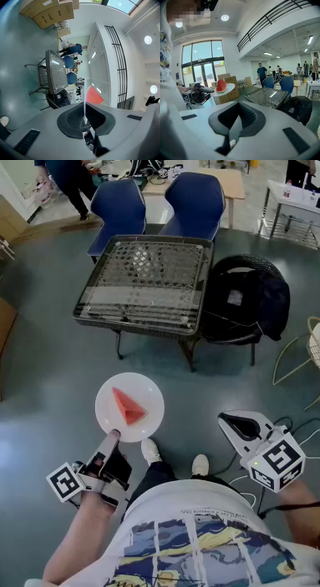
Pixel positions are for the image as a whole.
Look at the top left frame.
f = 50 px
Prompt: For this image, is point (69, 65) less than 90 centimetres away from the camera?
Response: no

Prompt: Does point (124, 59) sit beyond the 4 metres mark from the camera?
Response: no

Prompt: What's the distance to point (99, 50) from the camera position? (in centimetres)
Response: It's about 305.9 centimetres away.

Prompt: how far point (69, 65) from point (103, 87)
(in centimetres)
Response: Estimated: 318.4 centimetres.

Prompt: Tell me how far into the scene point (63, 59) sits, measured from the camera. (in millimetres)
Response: I'd estimate 1522 millimetres.

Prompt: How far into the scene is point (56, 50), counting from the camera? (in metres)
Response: Point (56, 50) sits about 2.199 metres away.

